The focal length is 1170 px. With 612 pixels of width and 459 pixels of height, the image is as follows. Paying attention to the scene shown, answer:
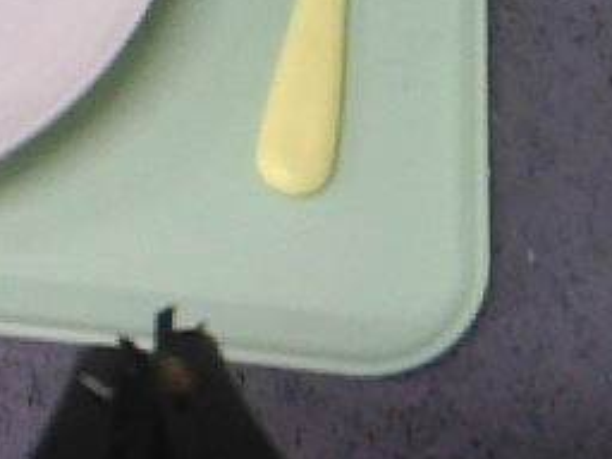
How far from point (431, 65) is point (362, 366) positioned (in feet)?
0.32

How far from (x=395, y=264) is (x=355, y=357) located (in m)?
0.03

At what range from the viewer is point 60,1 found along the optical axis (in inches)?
13.65

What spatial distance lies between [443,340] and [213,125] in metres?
0.09

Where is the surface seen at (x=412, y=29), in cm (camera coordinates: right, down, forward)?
(3.2, -6.0, 35.8)

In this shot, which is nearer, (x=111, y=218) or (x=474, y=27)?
(x=111, y=218)

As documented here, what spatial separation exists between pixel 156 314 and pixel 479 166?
98 millimetres

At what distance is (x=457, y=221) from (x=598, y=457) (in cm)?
6.8

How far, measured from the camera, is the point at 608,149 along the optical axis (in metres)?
0.35

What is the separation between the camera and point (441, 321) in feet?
1.05

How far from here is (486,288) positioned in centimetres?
33.5

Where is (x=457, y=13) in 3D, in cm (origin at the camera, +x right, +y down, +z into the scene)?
(4.5, -6.5, 36.0)

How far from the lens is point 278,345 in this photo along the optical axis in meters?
0.32

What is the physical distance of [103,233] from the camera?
0.32 metres

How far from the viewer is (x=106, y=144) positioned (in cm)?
33.2

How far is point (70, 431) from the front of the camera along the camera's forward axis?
9.4 centimetres

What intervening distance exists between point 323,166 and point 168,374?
23.2 centimetres

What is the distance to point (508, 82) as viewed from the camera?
0.36m

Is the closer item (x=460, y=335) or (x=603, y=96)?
(x=460, y=335)

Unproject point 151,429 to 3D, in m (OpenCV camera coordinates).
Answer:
(-0.012, 0.016, 0.096)
